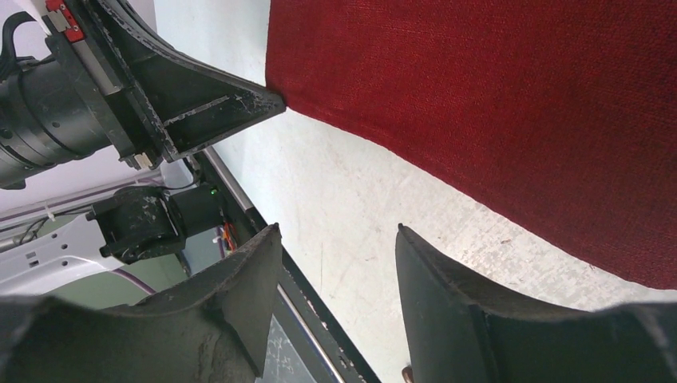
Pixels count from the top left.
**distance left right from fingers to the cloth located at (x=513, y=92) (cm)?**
7.6 centimetres to the right

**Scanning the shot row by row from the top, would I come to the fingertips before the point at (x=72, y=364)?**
yes

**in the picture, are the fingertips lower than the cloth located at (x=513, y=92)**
yes

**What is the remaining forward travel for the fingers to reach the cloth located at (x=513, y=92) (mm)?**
~46 millimetres

